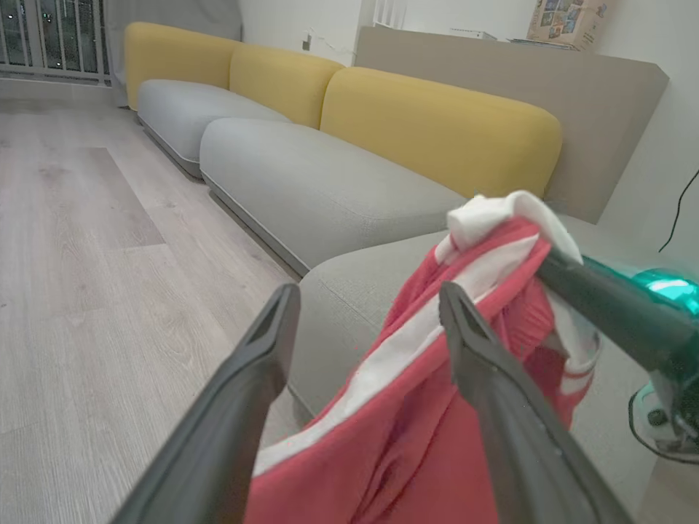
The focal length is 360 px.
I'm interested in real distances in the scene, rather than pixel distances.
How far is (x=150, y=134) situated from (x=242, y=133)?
49.01 inches

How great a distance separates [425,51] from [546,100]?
665 millimetres

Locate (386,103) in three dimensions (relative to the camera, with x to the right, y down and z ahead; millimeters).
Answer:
(158, -678, 1487)

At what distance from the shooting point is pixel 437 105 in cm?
129.2

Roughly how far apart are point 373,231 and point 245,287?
459 millimetres

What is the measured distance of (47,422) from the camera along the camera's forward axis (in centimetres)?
65.6

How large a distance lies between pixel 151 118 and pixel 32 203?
103.4 cm

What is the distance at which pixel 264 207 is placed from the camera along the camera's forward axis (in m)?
1.224

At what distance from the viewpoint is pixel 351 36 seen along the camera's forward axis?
1.998 metres

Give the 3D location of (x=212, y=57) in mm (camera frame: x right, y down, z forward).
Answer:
(-940, -1409, 2451)

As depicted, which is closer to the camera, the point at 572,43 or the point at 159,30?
the point at 572,43

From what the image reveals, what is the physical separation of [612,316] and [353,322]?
407mm

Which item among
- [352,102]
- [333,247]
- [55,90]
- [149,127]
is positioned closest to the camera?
[333,247]

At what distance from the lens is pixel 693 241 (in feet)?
3.650

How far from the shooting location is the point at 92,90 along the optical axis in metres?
2.893

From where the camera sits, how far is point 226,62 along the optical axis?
249.9 centimetres

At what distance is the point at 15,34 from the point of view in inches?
104.19

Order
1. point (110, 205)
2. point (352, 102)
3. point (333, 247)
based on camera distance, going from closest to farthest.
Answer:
point (333, 247) → point (110, 205) → point (352, 102)

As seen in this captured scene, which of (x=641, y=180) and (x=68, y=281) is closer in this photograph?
(x=68, y=281)

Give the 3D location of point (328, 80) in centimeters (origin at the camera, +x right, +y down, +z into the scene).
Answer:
(-10.9, -94.4, 182.1)

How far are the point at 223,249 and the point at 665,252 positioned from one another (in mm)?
1588

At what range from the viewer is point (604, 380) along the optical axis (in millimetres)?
443

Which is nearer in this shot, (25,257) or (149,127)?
(25,257)
